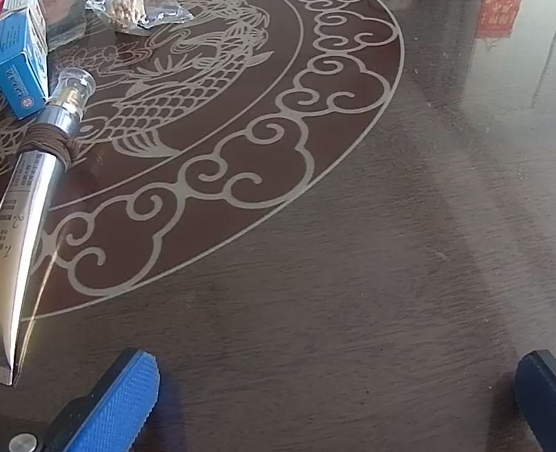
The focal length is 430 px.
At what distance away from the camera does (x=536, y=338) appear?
4.30 inches

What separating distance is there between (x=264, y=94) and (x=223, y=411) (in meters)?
0.138

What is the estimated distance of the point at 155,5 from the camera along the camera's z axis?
9.52 inches

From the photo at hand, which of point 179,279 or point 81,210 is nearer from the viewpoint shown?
point 179,279

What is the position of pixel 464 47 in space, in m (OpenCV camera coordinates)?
(0.101, -0.101, 0.206)

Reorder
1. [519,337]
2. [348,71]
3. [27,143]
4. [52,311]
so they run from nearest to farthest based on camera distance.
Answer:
[519,337]
[52,311]
[27,143]
[348,71]

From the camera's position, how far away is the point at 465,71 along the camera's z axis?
7.53 inches

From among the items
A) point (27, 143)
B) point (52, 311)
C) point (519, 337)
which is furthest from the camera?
point (27, 143)

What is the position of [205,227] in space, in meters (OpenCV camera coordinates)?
(-0.025, 0.000, 0.148)

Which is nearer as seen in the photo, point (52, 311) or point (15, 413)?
point (15, 413)

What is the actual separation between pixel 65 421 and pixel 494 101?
0.671ft

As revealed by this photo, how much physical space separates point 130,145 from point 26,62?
0.280 feet

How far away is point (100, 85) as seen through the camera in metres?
0.215

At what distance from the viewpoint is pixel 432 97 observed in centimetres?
18.0

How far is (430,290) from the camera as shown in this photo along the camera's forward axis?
0.124 meters

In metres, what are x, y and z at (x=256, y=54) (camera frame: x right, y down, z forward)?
(-0.013, -0.091, 0.213)

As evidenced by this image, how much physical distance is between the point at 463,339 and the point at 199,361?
78 mm

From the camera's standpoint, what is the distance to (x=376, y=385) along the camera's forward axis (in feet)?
0.359

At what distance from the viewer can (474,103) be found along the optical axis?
0.176 meters

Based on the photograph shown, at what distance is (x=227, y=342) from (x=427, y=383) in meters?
0.059

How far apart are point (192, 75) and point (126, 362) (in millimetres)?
154

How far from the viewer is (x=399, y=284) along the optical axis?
0.416 feet

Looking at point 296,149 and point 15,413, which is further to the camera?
point 296,149
